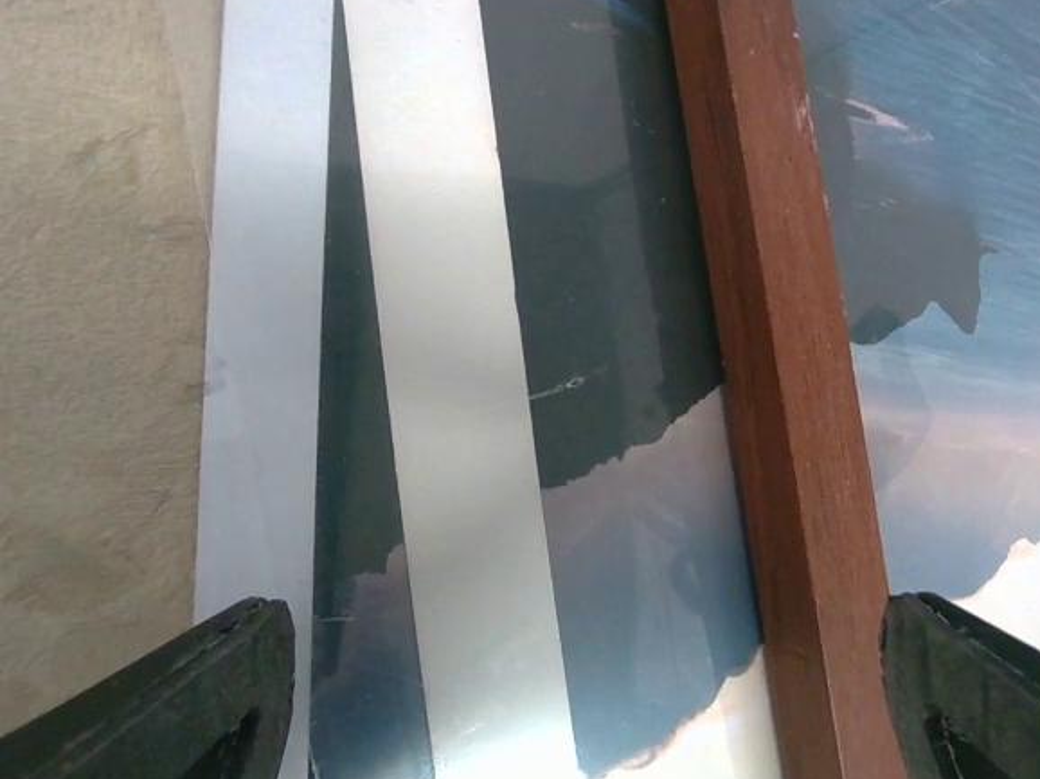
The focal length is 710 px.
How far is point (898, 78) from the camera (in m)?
0.187
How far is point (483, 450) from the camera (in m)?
0.120
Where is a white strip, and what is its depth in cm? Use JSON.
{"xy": [258, 470], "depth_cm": 10.3}
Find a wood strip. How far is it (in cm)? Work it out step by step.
Position in the image: (797, 430)
Endpoints: (729, 393), (852, 374)
Apparent span = sqrt((852 - 729)^2 + (393 - 374)^2) = 124 px
Real span ≈ 2.5 cm
Distance from the camera = focal length * real span / apparent span = 710 * 2.5 / 124 = 14.3 cm
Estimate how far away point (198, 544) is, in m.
0.098
